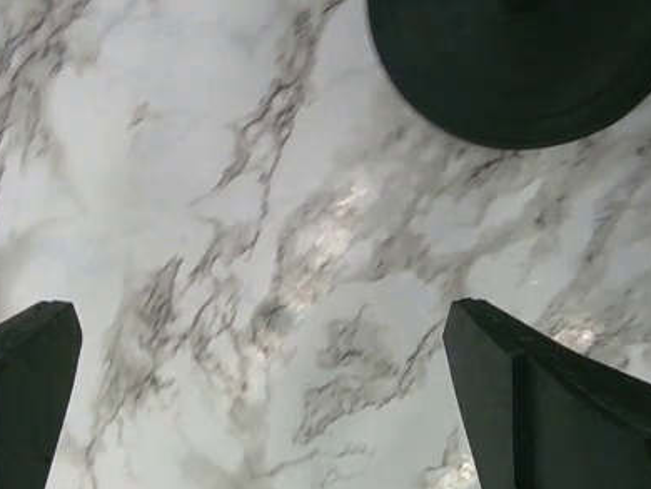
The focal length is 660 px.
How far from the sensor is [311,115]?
265 mm

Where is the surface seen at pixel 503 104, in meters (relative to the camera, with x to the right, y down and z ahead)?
(0.062, -0.050, 0.233)

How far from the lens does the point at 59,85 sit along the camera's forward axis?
299mm

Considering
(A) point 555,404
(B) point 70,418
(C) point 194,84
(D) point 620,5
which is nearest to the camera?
(A) point 555,404

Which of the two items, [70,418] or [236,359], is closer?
[236,359]

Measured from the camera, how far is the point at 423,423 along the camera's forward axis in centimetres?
28.2

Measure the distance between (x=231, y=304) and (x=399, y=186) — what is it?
0.312 feet

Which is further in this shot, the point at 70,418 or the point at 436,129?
the point at 70,418

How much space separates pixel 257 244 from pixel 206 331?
0.170ft

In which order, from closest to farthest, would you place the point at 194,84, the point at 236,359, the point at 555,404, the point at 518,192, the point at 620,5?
1. the point at 555,404
2. the point at 620,5
3. the point at 518,192
4. the point at 194,84
5. the point at 236,359

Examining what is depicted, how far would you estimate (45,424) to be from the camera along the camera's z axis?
0.413 feet

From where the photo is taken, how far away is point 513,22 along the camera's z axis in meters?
0.22

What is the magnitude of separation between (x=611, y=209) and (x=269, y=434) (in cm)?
17.7

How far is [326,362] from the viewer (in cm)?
28.9

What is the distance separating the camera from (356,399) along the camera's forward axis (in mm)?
289

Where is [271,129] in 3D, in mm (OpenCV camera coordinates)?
(-23, -48, 272)

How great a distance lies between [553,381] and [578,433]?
11mm

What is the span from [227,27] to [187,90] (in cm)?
3.3

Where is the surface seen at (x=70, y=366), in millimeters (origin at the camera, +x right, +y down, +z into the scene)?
(-56, 27, 143)

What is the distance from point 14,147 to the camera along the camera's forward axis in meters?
0.32

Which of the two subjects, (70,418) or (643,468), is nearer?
(643,468)

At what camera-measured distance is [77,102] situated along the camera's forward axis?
11.71 inches

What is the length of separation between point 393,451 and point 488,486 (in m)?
0.17
